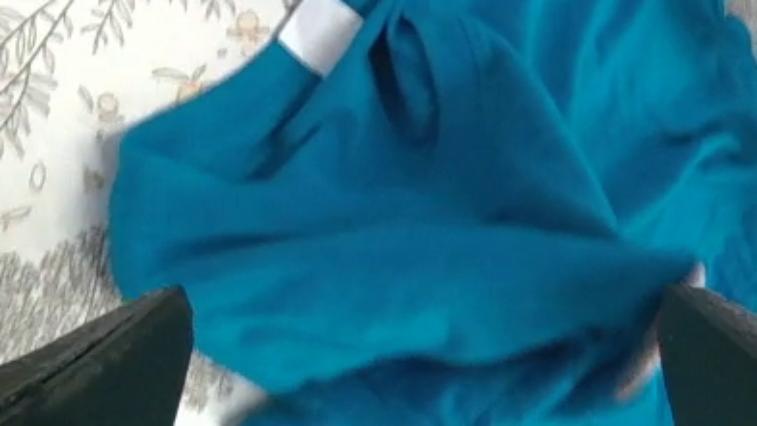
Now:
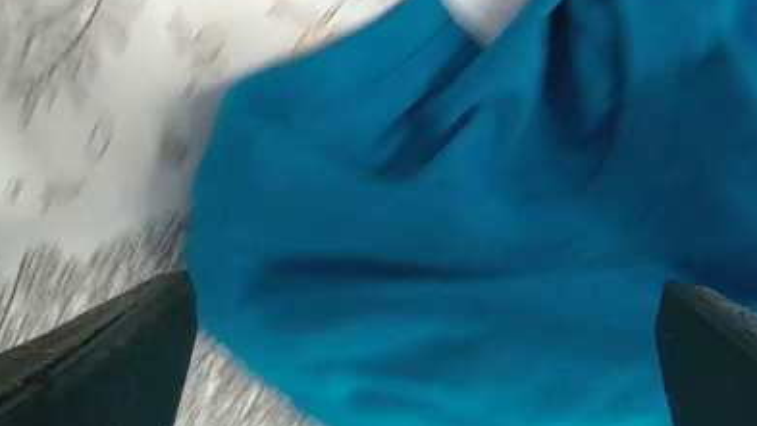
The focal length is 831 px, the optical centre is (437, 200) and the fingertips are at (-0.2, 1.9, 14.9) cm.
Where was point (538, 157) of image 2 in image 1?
[378, 155]
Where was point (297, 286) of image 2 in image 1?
[188, 260]
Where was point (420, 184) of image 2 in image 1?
[278, 180]
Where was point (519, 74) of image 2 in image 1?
[349, 95]
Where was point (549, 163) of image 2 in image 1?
[389, 159]
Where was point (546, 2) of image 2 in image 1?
[363, 41]
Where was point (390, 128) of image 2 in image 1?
[257, 146]
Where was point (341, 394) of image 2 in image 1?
[233, 337]
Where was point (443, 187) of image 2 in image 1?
[293, 181]
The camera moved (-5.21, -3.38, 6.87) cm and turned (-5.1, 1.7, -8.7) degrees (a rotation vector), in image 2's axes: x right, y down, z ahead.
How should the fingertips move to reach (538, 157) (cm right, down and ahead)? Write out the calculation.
Match in image 1: (378, 155)
Lens distortion: small
Corrected for the turn = (378, 155) rotated by (5.1, -1.7, 8.7) degrees = (366, 70)
Disparity in x = 366 - 538 = -172 px
Pixels from centre = 366 - 437 = -71 px
Depth = (focal length * move right - pixels from centre * move ahead) / disparity = (831 * (-5.21) - (-71) * 6.87) / (-172) = (-4329.51 - (-487.77)) / (-172) = -3841.74 / (-172) = 22.3 cm
Right of the camera = (x - centre x) * depth / focal length = (538 - 437) * 22.3 / 831 = 2.7 cm
Down from the camera = (y - centre y) * depth / focal length = (157 - 200) * 22.3 / 831 = -1.2 cm
Offset = (right, down, depth) - fingertips = (2.7, -1.2, 22.3) - (-0.2, 1.9, 14.9) = (2.9, -3.1, 7.4) cm
Between the fingers? no
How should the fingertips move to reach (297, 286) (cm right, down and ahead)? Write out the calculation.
Match in image 1: (188, 260)
Lens distortion: small
Corrected for the turn = (188, 260) rotated by (5.1, -1.7, 8.7) degrees = (160, 146)
Disparity in y = 146 - 286 = -140 px
Pixels from centre = 146 - 200 = -54 px
Depth = (focal length * move down - pixels from centre * move ahead) / disparity = (831 * (-3.38) - (-54) * 6.87) / (-140) = (-2808.78 - (-370.98)) / (-140) = -2437.8 / (-140) = 17.4 cm
Right of the camera = (x - centre x) * depth / focal length = (297 - 437) * 17.4 / 831 = -2.9 cm
Down from the camera = (y - centre y) * depth / focal length = (286 - 200) * 17.4 / 831 = 1.8 cm
Offset = (right, down, depth) - fingertips = (-2.9, 1.8, 17.4) - (-0.2, 1.9, 14.9) = (-2.7, -0.1, 2.5) cm
Between the fingers? no
